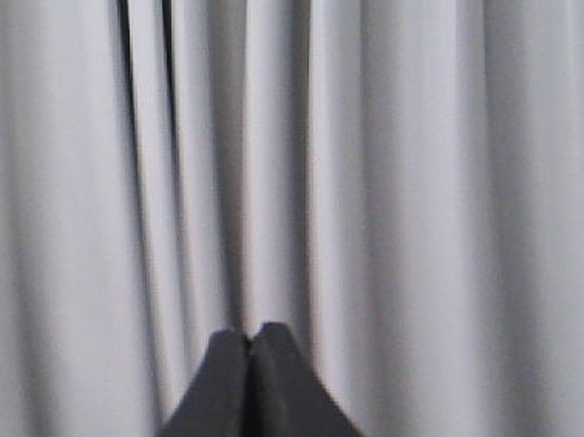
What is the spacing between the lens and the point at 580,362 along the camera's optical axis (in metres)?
0.700

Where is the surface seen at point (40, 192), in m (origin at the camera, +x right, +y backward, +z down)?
(-0.236, -0.702, -0.025)

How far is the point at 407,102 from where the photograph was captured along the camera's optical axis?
717 millimetres

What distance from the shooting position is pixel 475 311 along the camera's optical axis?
2.322 ft

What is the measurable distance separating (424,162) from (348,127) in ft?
0.261

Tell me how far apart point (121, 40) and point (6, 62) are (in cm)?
11.1

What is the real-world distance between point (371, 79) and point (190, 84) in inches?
6.76

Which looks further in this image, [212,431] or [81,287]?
[81,287]

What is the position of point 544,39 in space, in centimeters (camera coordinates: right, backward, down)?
(24.1, -73.1, -17.2)

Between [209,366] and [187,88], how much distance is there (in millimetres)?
617

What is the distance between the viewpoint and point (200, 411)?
3.50 inches

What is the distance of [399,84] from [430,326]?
0.227 metres

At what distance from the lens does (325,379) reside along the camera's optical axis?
678 mm

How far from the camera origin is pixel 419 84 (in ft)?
2.347

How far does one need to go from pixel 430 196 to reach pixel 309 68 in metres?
0.165

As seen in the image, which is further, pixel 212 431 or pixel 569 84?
pixel 569 84

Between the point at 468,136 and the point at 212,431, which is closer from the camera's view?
the point at 212,431

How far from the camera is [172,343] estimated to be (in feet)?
2.216

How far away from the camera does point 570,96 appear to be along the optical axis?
0.726 metres

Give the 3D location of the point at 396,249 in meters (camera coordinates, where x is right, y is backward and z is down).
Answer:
(0.098, -0.721, 0.029)

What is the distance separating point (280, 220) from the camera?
0.693 m
